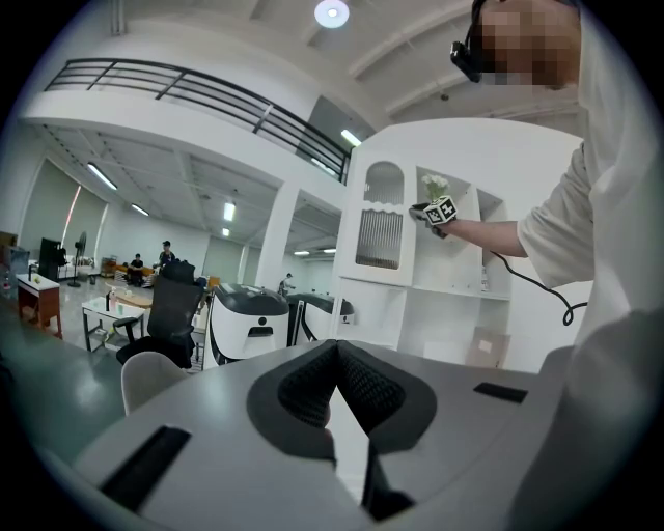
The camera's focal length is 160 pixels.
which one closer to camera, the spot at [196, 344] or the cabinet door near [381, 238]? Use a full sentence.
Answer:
Of the spot at [196, 344] and the cabinet door near [381, 238], the lower depth value goes to the cabinet door near [381, 238].
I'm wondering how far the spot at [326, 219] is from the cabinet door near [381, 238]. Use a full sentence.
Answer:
distance from the cabinet door near [381, 238] to the spot at [326, 219] is roughly 279.4 centimeters
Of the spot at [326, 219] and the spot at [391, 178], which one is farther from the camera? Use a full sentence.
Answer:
Depth comparison of the spot at [391, 178] and the spot at [326, 219]: the farther is the spot at [326, 219].
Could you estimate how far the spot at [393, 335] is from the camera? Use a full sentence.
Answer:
Measured from the camera, the spot at [393, 335] is 63.4 centimeters away.
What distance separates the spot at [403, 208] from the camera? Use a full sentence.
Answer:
The z-distance from the camera to the spot at [403, 208] is 66.1 centimeters.
